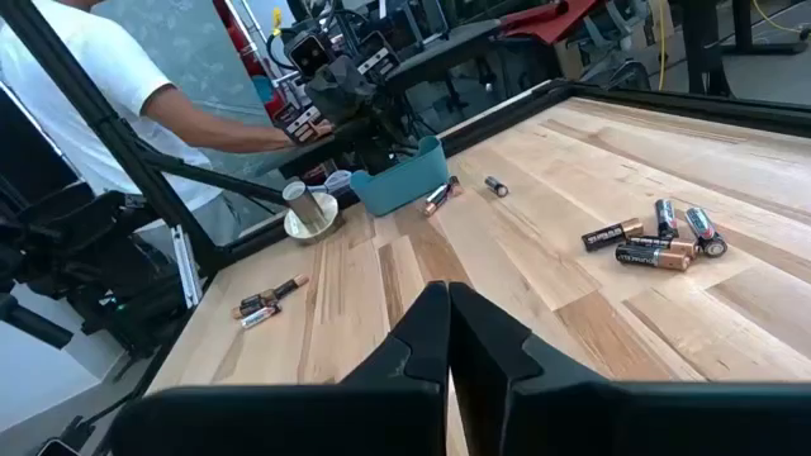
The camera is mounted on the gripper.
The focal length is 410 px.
Query: What's the straight-line gap from fingertip to the black copper-ended battery @ column 606, row 236? Round it.
Result: 29 cm
